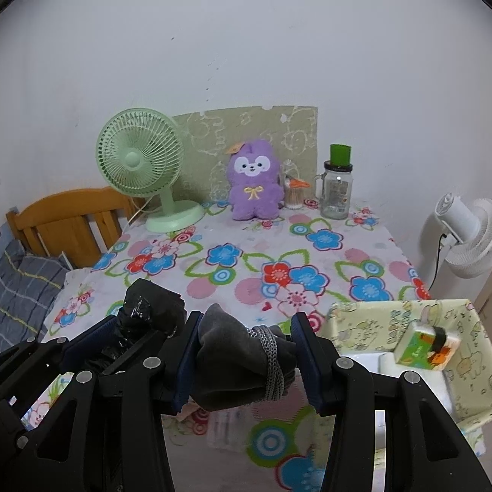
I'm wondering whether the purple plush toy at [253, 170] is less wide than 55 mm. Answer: No
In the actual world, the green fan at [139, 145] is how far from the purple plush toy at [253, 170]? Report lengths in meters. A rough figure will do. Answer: Estimated: 0.28 m.
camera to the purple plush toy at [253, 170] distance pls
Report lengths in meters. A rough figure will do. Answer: The purple plush toy at [253, 170] sits about 0.55 m away.
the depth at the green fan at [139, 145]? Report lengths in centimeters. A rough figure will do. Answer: 41 cm, roughly.
